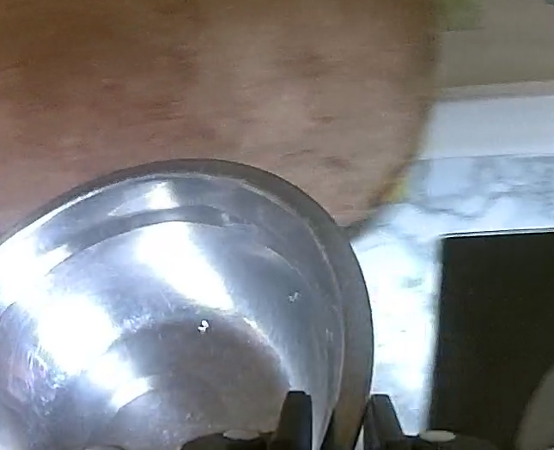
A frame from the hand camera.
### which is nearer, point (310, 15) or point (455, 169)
point (310, 15)

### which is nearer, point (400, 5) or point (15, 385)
point (15, 385)

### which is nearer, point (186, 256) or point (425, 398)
point (186, 256)

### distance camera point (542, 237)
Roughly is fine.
410 mm

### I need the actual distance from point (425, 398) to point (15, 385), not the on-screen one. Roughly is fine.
239 mm

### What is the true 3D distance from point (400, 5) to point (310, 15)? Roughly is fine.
44 mm

